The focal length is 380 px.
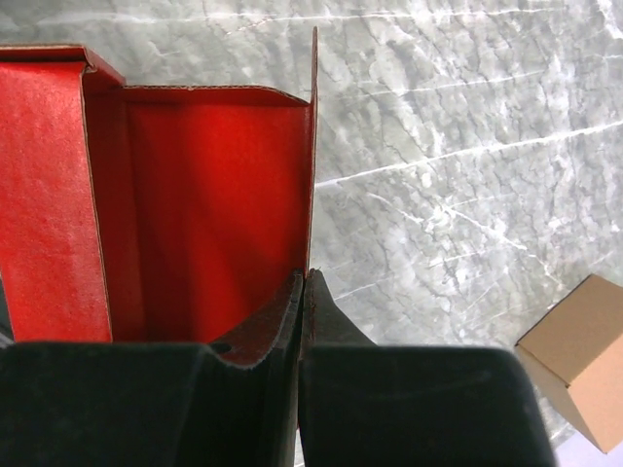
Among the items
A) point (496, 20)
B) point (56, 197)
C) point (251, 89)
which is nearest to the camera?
point (56, 197)

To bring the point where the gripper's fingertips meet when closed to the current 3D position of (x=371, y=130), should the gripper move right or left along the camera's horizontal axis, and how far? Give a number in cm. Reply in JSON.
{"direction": "right", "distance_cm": 3.3}

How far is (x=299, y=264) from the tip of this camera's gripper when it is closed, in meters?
0.007

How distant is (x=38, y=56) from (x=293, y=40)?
4.48 inches

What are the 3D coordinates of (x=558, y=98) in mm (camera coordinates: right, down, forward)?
(151, -84, 240)

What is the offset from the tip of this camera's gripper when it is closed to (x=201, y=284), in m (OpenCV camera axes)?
(-0.045, 0.004, 0.015)

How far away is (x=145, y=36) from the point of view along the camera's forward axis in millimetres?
151

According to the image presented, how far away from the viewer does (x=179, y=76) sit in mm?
161

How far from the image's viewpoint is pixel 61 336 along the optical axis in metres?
0.097

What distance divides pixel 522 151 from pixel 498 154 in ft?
0.065

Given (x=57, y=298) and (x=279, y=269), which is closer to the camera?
(x=57, y=298)

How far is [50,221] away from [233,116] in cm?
7.3

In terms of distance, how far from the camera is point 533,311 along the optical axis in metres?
0.327

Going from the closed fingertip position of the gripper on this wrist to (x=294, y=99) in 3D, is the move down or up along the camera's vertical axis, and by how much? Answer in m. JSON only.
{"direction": "up", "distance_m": 0.064}

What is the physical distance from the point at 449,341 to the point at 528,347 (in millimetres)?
82

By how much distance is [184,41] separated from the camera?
156 mm

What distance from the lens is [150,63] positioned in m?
0.155

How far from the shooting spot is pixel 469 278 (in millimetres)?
279

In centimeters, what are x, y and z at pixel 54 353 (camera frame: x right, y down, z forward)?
(-2.3, 1.1, 3.3)

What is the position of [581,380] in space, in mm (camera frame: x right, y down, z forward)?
(206, 117, 297)

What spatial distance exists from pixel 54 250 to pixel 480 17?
0.712 feet

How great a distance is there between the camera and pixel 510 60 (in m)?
0.216

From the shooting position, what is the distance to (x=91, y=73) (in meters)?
0.091

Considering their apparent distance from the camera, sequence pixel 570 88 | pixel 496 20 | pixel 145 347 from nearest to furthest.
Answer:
pixel 145 347 → pixel 496 20 → pixel 570 88

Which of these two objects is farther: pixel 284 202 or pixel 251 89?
pixel 284 202

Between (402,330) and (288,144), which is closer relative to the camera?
(288,144)
